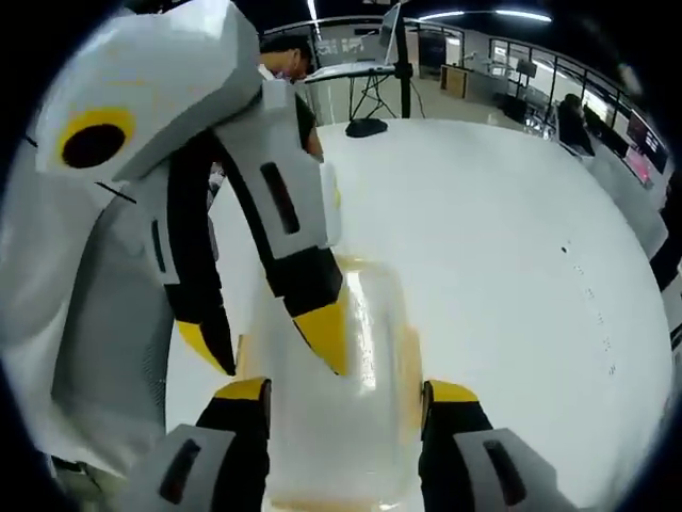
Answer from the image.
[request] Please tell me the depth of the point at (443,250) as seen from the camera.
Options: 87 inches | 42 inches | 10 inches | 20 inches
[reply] 10 inches
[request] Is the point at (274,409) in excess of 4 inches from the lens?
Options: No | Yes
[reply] Yes
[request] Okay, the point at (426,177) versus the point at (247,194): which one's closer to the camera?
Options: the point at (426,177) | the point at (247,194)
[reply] the point at (247,194)
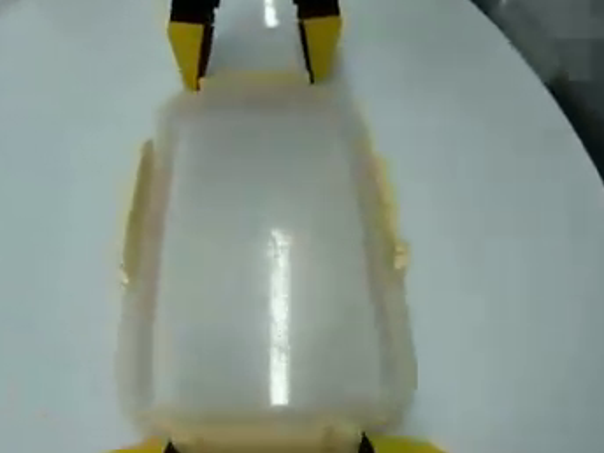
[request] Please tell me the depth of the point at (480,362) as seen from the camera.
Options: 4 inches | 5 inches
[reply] 5 inches
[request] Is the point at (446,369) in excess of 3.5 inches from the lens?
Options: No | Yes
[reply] Yes
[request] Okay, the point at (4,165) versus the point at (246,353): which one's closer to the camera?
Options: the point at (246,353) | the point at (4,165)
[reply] the point at (246,353)
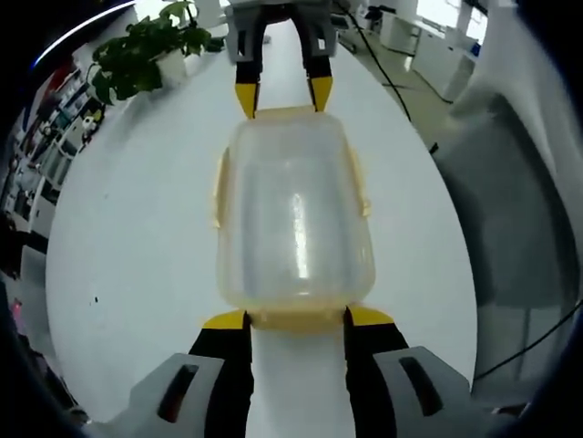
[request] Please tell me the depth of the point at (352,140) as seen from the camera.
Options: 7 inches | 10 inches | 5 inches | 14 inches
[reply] 10 inches
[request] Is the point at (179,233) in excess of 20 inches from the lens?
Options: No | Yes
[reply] No
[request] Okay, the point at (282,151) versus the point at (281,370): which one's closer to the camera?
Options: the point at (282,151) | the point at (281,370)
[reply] the point at (281,370)
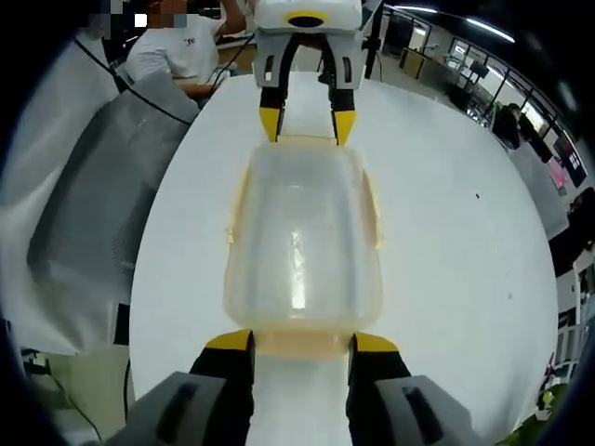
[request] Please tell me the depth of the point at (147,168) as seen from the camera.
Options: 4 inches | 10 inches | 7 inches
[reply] 10 inches
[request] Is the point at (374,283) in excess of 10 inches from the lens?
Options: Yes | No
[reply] No
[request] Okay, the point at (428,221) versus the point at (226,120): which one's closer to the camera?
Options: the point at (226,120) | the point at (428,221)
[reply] the point at (428,221)
